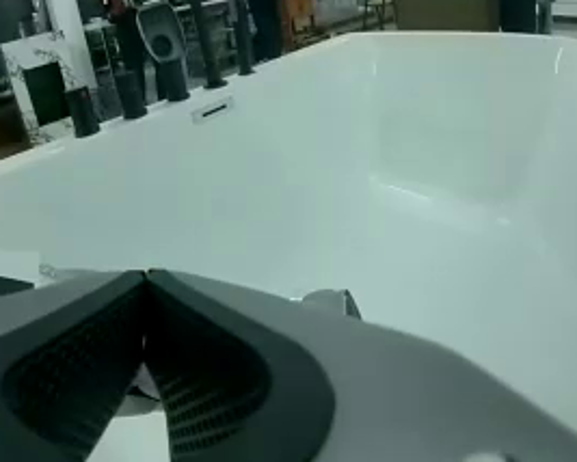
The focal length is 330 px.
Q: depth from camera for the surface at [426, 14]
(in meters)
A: 1.426 meters.
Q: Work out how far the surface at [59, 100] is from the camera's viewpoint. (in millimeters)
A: 1656 millimeters.
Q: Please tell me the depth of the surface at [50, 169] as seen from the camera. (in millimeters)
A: 395 millimeters.
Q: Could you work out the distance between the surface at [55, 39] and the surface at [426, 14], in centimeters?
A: 221.7 centimeters.
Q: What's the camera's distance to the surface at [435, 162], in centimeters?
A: 101.1 centimeters.
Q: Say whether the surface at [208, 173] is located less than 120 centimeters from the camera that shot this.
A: Yes.
